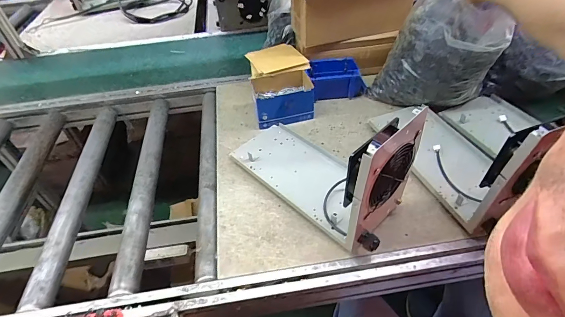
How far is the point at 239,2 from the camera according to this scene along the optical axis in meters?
1.198

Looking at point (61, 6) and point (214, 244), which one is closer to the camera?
point (214, 244)

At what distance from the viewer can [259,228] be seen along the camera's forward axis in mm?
618

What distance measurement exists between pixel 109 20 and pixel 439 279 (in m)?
1.513

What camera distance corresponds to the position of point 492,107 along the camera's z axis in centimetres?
81.8

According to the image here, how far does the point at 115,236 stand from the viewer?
3.098 ft

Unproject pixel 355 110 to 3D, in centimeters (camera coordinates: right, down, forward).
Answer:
(19.2, -12.7, 86.2)

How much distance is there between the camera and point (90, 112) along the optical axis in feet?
3.226

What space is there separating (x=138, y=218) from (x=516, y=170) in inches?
25.96

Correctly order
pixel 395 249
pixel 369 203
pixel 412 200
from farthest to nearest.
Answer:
pixel 412 200 → pixel 395 249 → pixel 369 203

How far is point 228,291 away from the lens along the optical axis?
0.538 meters

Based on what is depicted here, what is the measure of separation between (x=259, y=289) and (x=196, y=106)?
64.9 centimetres

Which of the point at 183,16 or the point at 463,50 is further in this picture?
the point at 183,16

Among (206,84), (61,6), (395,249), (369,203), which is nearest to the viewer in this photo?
(369,203)

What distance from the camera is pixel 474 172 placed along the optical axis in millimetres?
665

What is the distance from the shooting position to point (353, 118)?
0.837 m

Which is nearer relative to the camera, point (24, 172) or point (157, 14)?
point (24, 172)

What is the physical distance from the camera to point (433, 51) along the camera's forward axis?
72.6 cm

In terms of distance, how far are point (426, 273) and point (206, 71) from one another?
2.795ft

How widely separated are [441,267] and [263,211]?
328 millimetres

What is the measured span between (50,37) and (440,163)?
1.498 metres

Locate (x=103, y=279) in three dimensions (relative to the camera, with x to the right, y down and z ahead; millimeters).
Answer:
(-670, 455, 1229)

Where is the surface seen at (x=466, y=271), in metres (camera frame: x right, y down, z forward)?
(0.321, 0.197, 0.573)
